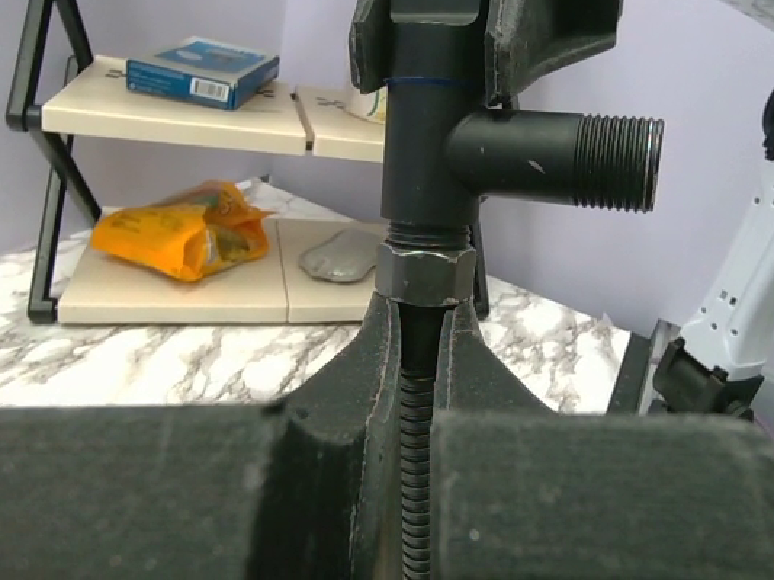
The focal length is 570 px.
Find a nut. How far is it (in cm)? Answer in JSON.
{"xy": [418, 278], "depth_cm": 12.7}
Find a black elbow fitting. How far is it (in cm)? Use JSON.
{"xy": [593, 162], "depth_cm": 11.3}
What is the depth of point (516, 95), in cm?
12.6
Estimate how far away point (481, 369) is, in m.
0.10
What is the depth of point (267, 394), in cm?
56.8
